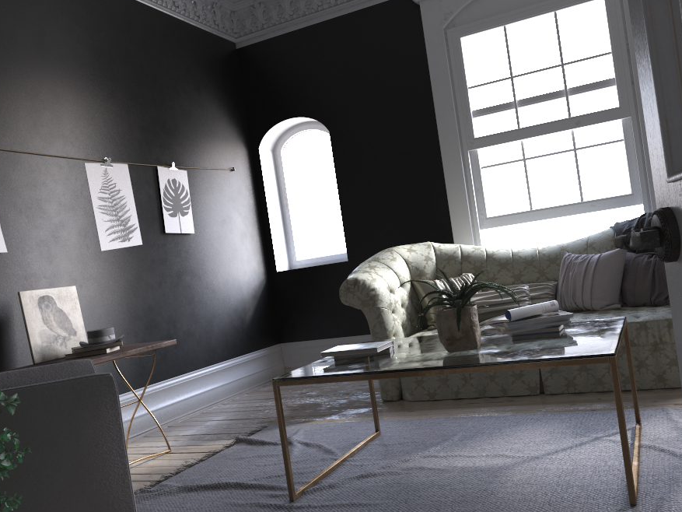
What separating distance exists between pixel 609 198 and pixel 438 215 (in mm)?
1504

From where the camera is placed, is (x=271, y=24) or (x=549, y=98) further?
(x=271, y=24)

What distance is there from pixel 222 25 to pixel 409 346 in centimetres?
477

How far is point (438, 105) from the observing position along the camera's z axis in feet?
20.7

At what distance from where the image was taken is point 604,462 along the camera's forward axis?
9.81 ft

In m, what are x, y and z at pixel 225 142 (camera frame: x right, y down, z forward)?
(-1.14, -1.13, 6.88)

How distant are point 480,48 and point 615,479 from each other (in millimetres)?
4399

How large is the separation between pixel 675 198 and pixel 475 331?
2166mm

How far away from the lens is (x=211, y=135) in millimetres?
6681

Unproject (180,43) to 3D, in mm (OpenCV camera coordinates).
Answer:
(-1485, -1960, 6425)

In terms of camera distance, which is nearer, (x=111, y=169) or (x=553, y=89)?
(x=111, y=169)

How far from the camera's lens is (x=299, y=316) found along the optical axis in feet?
23.5

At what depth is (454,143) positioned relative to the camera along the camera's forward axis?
247 inches

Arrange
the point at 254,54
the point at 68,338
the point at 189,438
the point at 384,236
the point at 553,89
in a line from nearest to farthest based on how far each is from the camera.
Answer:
the point at 68,338 → the point at 189,438 → the point at 553,89 → the point at 384,236 → the point at 254,54

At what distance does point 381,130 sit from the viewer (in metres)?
6.70

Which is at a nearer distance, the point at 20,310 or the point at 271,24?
the point at 20,310

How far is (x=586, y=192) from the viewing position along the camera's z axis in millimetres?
5932

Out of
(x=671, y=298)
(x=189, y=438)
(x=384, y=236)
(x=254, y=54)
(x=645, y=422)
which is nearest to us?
(x=671, y=298)

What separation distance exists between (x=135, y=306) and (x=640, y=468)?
3830 millimetres

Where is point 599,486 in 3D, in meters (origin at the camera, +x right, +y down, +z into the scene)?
(1.02, 0.92, 2.71)

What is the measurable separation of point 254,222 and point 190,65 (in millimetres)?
1652

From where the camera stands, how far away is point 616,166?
5.83 meters

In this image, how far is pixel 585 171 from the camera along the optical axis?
593 cm
